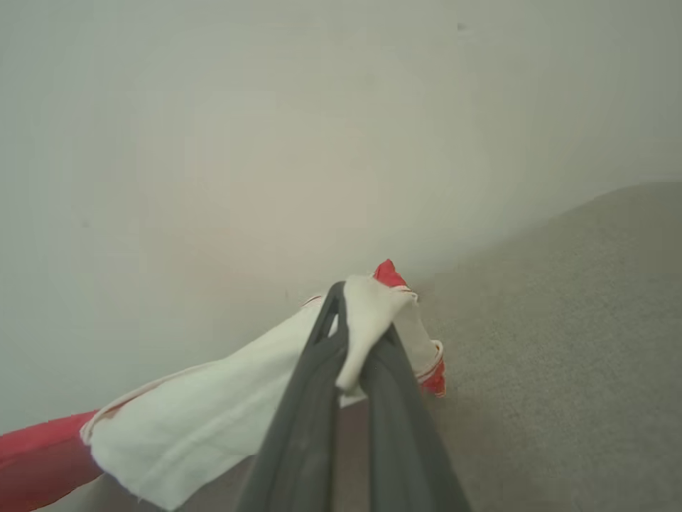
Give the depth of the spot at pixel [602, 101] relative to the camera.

0.432 m

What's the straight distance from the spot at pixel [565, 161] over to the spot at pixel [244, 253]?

0.481 m

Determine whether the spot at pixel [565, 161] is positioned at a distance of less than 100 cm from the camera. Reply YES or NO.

YES

